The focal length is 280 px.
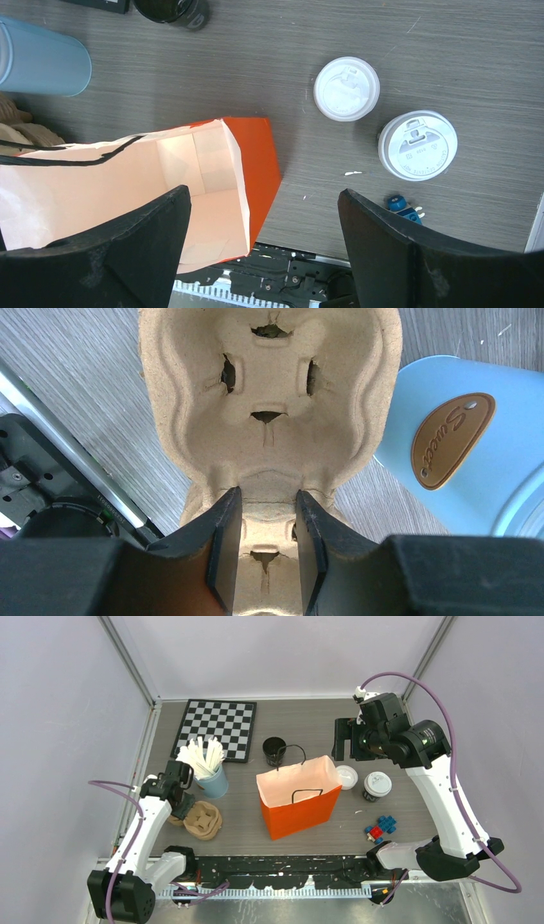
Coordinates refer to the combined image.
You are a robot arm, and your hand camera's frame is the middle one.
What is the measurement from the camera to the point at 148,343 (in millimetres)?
106

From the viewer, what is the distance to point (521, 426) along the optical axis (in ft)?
0.40

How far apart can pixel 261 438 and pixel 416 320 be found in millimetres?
155

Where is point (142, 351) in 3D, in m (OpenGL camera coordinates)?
(-0.051, 0.044, -0.108)

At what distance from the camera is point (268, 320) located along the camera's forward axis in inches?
4.99

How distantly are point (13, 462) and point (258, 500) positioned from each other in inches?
7.86

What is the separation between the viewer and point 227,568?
0.11 m

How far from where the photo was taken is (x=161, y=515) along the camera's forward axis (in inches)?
10.00

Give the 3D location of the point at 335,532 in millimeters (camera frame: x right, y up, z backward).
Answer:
(20, -22, -88)

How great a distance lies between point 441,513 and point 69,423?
0.26 m

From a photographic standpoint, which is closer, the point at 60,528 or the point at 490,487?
the point at 490,487

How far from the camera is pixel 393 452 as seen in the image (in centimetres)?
19.8

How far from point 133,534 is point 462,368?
29.1cm

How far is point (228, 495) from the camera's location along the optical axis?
0.435ft

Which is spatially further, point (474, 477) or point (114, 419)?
point (114, 419)

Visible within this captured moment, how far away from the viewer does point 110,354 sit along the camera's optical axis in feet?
0.62

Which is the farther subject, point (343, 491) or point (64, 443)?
point (343, 491)
